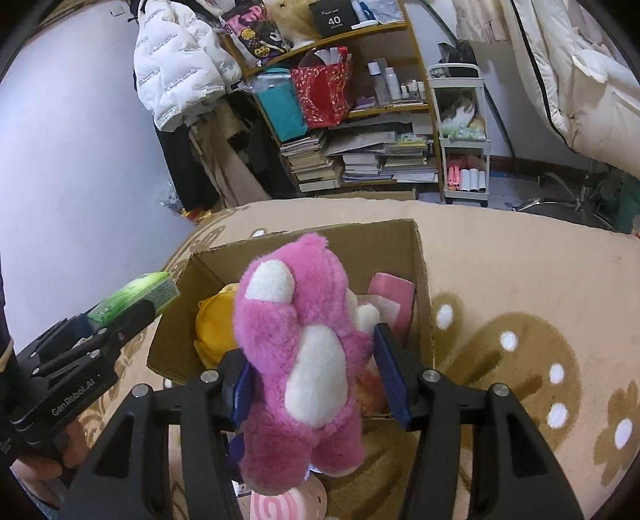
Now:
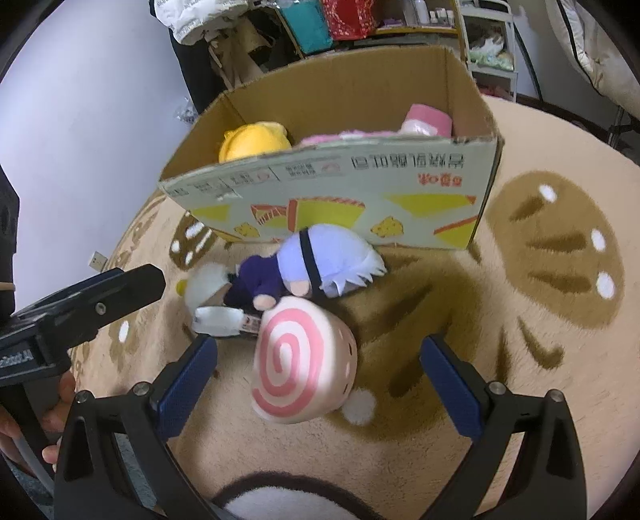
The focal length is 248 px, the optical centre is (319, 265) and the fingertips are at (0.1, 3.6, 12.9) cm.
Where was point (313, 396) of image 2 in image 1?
out of view
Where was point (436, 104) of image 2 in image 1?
[399, 271]
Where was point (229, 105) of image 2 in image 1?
[200, 264]
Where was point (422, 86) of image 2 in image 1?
[385, 254]
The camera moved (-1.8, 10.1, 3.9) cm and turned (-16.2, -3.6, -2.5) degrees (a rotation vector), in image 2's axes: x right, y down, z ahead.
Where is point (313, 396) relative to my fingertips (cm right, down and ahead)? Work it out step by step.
Match in image 1: out of view, so can't triangulate
Estimated depth ≈ 11.9 cm
Right of the camera ≈ -0.3 cm
Down from the camera ≈ 7.0 cm
Offset = (right, down, depth) − fingertips = (-0.3, 7.0, 11.9) − (0.1, 3.6, 12.9) = (-0.4, 3.4, -1.0) cm
Between the fingers? no
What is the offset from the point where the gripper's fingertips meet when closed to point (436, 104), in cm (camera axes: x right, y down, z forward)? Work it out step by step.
Match in image 1: (399, 271)
Lens distortion: too large to triangulate
Estimated depth ≈ 18.4 cm
Right of the camera ≈ 11.5 cm
Down from the camera ≈ -15.7 cm
Offset = (right, down, depth) − fingertips = (11.5, -15.7, 18.4) − (0.1, 3.6, 12.9) = (11.4, -19.3, 5.5) cm
Between the fingers? no
